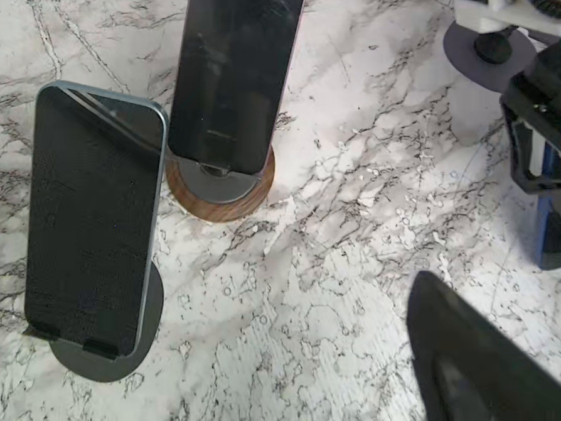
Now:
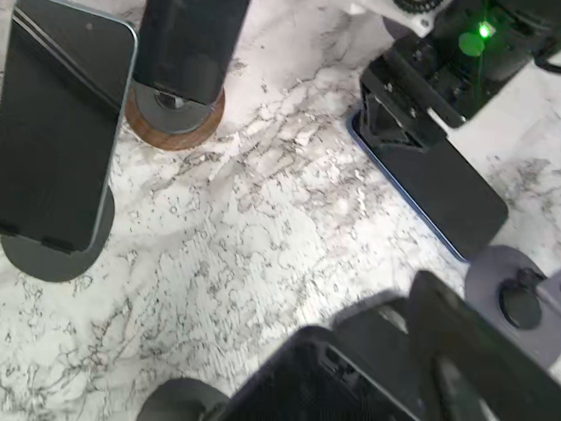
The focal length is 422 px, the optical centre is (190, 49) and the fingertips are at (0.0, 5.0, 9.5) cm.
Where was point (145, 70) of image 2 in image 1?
[181, 140]
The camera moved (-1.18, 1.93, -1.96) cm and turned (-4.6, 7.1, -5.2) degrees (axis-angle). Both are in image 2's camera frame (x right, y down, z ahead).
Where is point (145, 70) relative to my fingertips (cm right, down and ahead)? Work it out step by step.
In image 1: (181, 140)
Lens distortion: small, but non-square pixels can throw off triangulation
Depth by eye ≈ 30.9 cm
Right of the camera = (x − centre x) × depth / focal length = (145 − 190) × 30.9 / 422 = -3.3 cm
Down from the camera = (y − centre y) × depth / focal length = (70 − 49) × 30.9 / 422 = 1.5 cm
From the fingertips = (right, down, depth) − fingertips = (-3.3, 1.5, 30.9) − (0.0, 5.0, 9.5) = (-3.3, -3.5, 21.4) cm
Between the fingers? no
